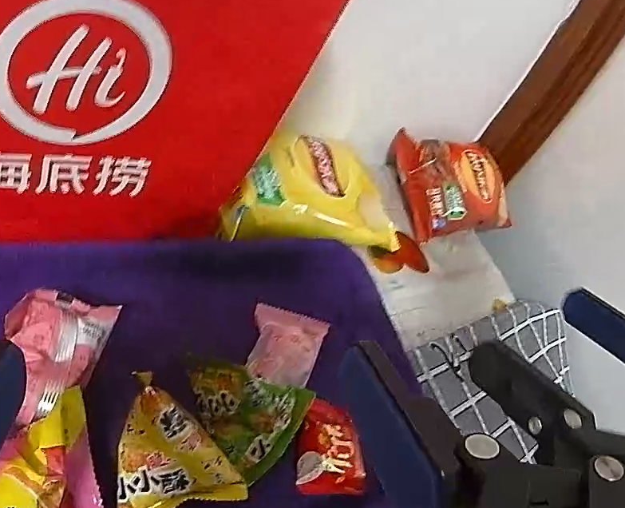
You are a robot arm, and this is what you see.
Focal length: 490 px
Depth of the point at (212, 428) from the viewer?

The point at (212, 428) has a depth from the camera of 26.9 centimetres.

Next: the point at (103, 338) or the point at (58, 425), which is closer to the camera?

Comparing the point at (103, 338) with the point at (58, 425), the nearer to the camera is the point at (58, 425).

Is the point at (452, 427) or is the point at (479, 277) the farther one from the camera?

Between the point at (479, 277) and the point at (452, 427), the one that lies farther from the camera is the point at (479, 277).

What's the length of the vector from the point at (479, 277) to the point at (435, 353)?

From the point at (479, 277) to the point at (435, 353) it is 16.4 centimetres.

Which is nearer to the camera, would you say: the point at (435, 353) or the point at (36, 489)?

Of the two, the point at (435, 353) and the point at (36, 489), the one nearest the camera is the point at (36, 489).

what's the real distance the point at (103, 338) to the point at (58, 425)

A string stretched from the point at (103, 338) to the point at (58, 425) would measure 7.5 centimetres.

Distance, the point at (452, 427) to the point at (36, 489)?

A string stretched from the point at (452, 427) to the point at (36, 489) would measure 15.4 centimetres.

